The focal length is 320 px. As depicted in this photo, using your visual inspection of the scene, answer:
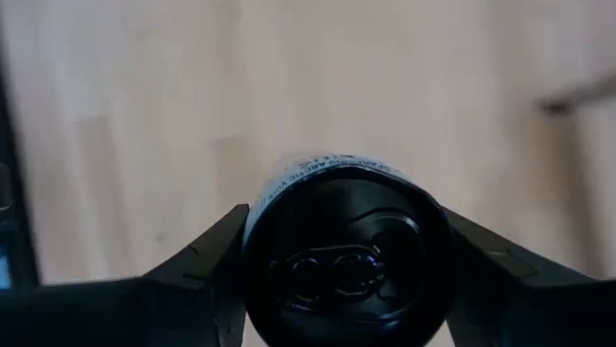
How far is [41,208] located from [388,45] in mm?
374

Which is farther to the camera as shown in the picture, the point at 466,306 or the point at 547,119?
the point at 547,119

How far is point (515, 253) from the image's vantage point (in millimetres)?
69

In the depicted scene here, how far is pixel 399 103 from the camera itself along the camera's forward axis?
0.308m

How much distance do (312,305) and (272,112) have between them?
24.7 centimetres

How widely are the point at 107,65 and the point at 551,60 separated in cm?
43.3

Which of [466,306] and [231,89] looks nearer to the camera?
[466,306]

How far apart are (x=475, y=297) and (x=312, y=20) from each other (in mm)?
297

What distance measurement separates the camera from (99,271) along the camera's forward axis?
0.309m

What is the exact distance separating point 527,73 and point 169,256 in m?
0.390

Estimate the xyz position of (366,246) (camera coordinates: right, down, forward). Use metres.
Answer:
(0.015, 0.019, 0.082)

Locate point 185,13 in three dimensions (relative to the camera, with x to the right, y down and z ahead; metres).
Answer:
(-0.120, -0.157, 0.311)

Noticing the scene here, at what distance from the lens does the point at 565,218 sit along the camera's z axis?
30.6cm

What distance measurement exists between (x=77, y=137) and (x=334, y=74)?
0.849 ft

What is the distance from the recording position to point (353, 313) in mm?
82

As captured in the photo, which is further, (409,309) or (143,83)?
(143,83)

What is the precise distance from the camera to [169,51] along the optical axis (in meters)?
0.310

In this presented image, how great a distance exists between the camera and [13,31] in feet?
1.025

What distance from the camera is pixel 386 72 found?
0.309 m

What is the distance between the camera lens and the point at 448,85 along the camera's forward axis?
1.011 feet

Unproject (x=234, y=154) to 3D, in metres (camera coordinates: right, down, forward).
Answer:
(-0.071, -0.019, 0.309)
